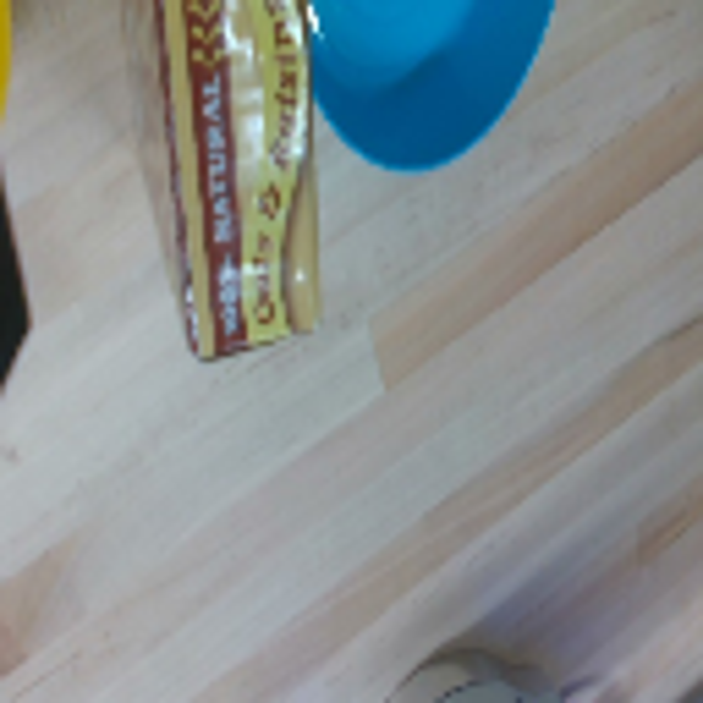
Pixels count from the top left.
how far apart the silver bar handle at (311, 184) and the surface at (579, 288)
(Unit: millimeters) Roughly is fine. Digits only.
not in view

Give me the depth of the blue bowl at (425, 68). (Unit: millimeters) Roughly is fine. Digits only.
303

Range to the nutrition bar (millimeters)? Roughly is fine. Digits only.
166

